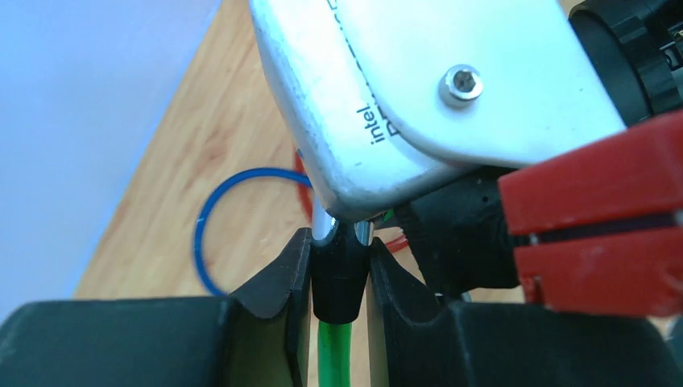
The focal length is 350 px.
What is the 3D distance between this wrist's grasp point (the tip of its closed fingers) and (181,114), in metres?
0.528

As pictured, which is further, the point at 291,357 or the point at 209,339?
the point at 291,357

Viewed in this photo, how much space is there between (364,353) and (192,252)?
28.8 centimetres

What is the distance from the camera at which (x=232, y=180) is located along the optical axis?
48.3 centimetres

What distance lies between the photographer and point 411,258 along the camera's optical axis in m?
0.371

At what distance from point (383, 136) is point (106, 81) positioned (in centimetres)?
59.2

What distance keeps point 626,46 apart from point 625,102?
15 millimetres

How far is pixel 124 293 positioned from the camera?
1.774ft

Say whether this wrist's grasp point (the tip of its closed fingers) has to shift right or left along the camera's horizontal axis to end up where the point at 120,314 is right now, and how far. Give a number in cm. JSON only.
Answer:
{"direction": "left", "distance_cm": 2.1}

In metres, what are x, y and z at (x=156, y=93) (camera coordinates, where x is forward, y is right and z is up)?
(0.576, -0.319, 0.174)

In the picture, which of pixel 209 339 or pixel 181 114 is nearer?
pixel 209 339

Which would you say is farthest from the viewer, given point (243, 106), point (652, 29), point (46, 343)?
point (243, 106)

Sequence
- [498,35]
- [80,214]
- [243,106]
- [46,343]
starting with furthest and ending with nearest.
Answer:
[80,214] > [243,106] > [498,35] > [46,343]

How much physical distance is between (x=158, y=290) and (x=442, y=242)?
1.739 ft

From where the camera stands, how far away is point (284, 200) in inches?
17.91

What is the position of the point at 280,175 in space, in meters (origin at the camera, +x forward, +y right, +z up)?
(0.443, -0.085, 0.028)

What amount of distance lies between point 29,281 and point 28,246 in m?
0.065

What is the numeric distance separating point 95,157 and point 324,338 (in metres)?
0.584

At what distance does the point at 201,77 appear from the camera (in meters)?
0.573

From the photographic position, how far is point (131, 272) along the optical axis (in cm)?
54.4

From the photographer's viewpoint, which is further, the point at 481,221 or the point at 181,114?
the point at 181,114

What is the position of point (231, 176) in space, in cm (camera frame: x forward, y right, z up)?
(48.9, -16.3, 2.9)

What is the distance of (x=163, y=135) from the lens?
1.909 feet

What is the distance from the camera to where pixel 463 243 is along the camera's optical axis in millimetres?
99

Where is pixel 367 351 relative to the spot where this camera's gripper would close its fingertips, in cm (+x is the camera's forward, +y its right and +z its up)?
(22.2, 2.2, -14.7)

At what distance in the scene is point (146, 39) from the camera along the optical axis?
0.532 m

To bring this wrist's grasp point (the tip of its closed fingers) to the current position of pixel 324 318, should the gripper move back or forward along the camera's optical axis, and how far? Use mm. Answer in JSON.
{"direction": "back", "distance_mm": 32}
